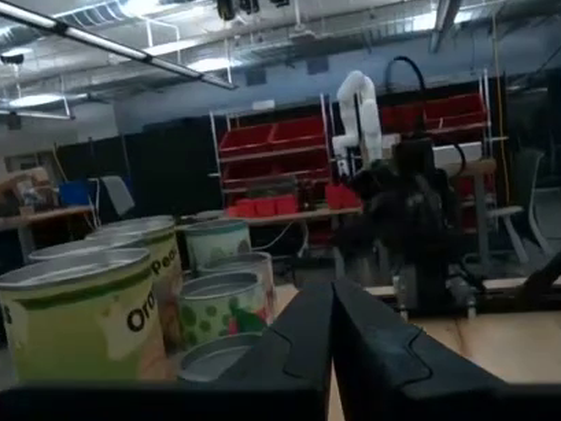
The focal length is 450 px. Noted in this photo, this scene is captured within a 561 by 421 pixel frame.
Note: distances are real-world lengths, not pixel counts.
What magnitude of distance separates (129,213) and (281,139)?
1.632 meters

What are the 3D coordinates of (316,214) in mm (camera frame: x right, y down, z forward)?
(269, 32, 3330)

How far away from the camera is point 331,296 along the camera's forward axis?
0.298 ft

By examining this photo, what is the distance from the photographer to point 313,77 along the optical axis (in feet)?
17.919

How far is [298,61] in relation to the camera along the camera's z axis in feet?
17.947

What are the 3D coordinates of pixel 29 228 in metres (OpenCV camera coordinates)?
(-2.020, 0.145, 3.635)

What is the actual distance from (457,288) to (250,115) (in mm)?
4311

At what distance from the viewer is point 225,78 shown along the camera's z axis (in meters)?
5.563

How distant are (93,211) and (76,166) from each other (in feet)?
4.532

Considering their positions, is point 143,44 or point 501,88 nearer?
point 501,88

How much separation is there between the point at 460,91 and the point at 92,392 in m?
4.909

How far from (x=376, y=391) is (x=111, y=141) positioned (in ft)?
17.386

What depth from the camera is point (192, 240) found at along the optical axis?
1.351ft

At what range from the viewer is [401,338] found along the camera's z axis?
0.071m

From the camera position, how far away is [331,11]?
190.65 inches

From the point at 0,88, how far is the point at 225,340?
6.343m

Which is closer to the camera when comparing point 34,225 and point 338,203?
point 338,203

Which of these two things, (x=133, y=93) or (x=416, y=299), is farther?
(x=133, y=93)

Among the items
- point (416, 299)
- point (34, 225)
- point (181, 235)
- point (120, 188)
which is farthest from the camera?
point (120, 188)

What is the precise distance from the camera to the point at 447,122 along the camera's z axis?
14.255 feet

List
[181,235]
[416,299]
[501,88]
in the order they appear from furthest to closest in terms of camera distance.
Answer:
[501,88] → [416,299] → [181,235]

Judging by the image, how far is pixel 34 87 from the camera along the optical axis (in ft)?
18.166

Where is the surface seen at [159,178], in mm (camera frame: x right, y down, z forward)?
(-1303, -339, 4875)
